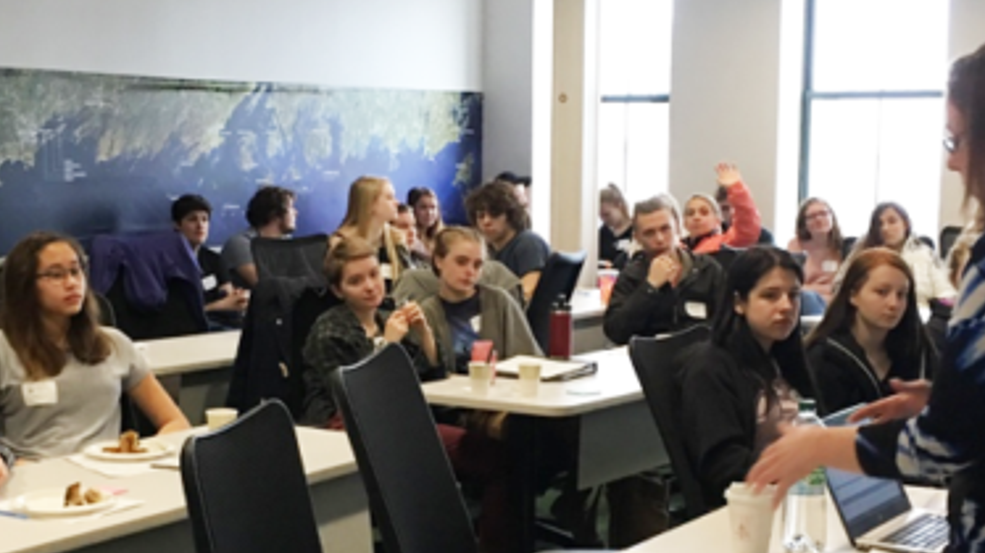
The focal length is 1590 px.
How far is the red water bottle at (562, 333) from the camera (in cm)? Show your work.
Edge pixels: (562, 299), (559, 359)
True size ~ 20.5 cm
Size in the image = sqrt((562 - 559)**2 + (359 - 299)**2) = 60 px
Distance = focal length * true size / size in the image = 1590 * 20.5 / 60 = 543.2 cm
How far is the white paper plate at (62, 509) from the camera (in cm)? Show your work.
Edge pixels: (17, 505), (127, 502)
True size ~ 21.1 cm
Size in the image = sqrt((127 - 17)**2 + (505 - 502)**2) = 110 px
Distance = focal length * true size / size in the image = 1590 * 21.1 / 110 = 305.0 cm
